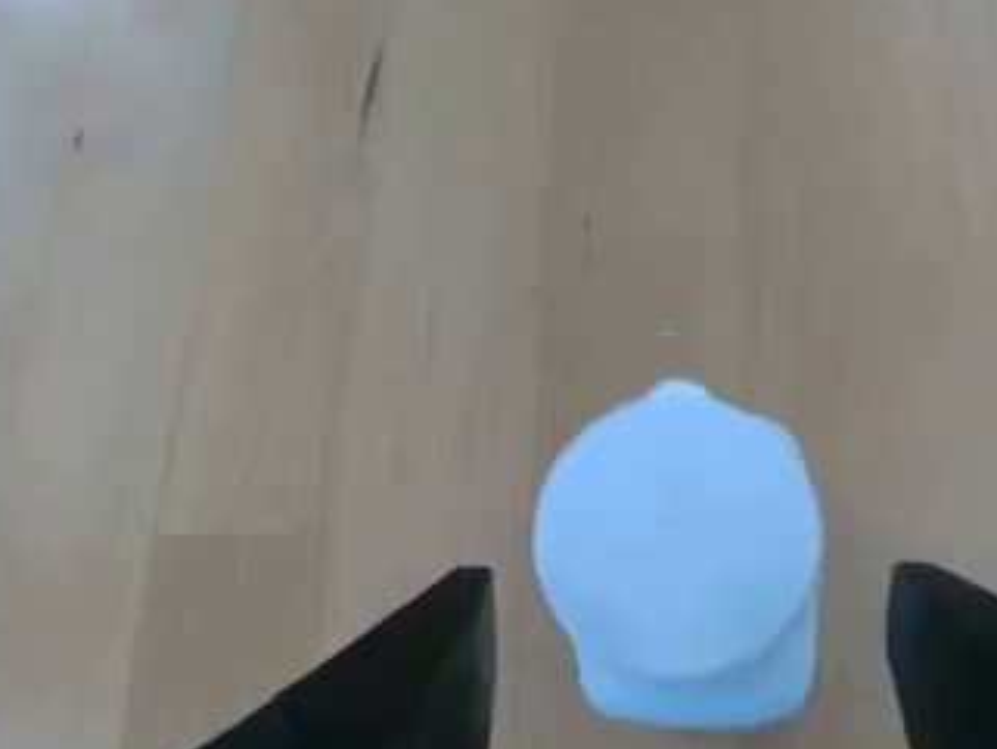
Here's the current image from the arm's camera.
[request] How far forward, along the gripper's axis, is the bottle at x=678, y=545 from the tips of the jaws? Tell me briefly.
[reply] Approximately 24 mm.
